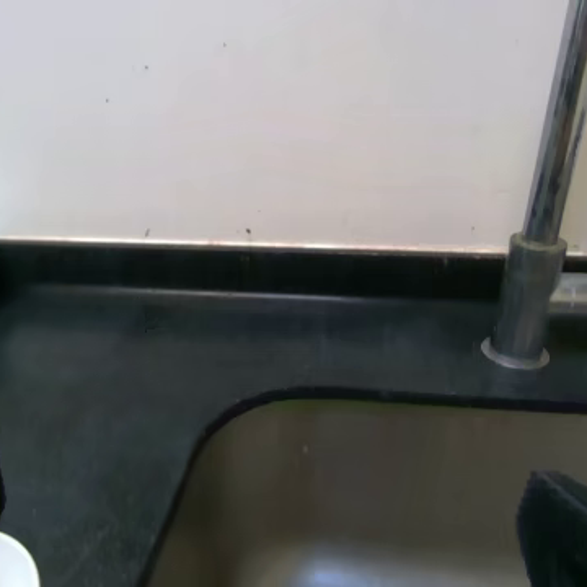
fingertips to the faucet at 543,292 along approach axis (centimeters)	26.9
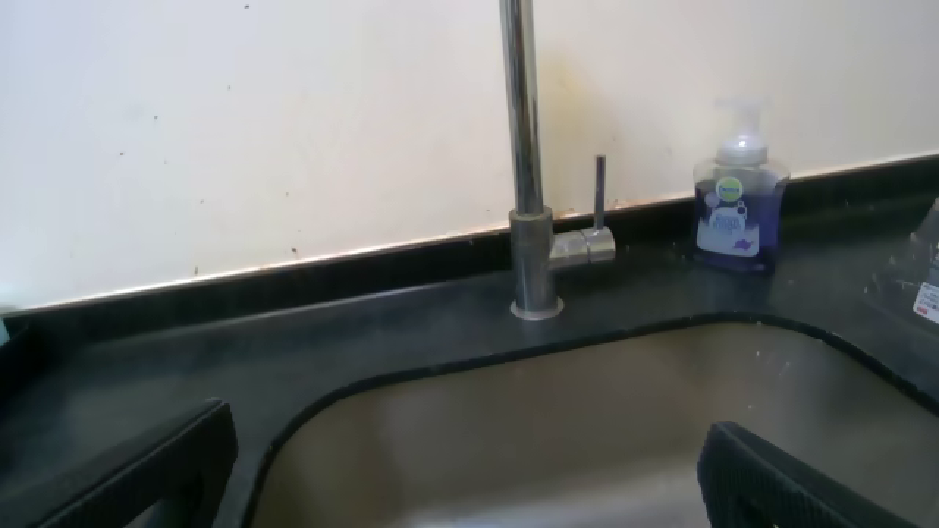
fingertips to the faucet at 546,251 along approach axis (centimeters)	30.3
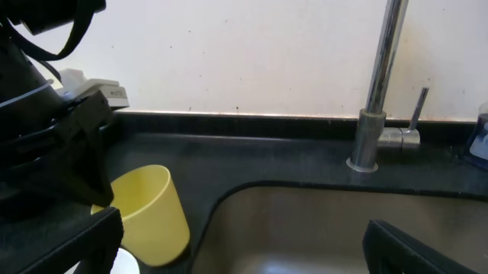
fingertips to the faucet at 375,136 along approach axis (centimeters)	26.9
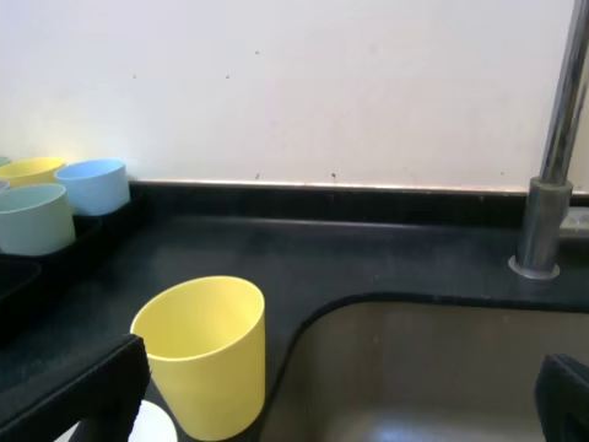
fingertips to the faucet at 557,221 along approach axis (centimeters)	26.9
